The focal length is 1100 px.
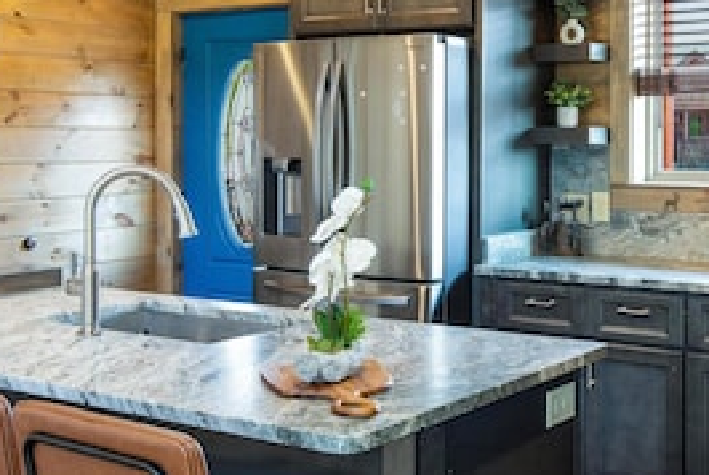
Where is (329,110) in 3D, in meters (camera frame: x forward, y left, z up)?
(4.27, 0.09, 0.49)

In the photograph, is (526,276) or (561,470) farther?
(526,276)

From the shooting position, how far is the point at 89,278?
284 centimetres

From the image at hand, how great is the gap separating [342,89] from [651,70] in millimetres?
1248

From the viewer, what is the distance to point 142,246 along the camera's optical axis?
5.94 m

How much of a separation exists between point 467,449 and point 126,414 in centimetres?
67

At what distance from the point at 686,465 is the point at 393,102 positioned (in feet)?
5.43

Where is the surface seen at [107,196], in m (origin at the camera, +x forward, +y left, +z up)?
(5.84, 1.23, 0.22)

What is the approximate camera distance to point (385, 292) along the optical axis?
13.6 feet

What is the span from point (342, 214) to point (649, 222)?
244 centimetres

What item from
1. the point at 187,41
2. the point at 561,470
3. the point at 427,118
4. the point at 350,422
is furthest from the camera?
the point at 187,41

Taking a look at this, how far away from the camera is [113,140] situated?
5733mm

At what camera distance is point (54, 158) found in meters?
5.49

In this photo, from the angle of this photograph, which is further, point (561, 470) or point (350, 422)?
point (561, 470)

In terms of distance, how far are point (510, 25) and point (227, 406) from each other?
2562 millimetres

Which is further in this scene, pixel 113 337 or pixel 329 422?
pixel 113 337

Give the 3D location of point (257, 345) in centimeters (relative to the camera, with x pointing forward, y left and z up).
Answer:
(262, 22, -24)

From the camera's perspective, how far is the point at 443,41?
4008 millimetres

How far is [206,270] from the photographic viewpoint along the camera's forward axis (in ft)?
19.0

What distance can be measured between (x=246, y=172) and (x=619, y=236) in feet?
6.81

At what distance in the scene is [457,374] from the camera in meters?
2.22

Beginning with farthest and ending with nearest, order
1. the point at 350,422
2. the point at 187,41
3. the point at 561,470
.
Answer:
the point at 187,41 > the point at 561,470 > the point at 350,422

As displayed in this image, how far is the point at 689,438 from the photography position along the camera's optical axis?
3.64 m
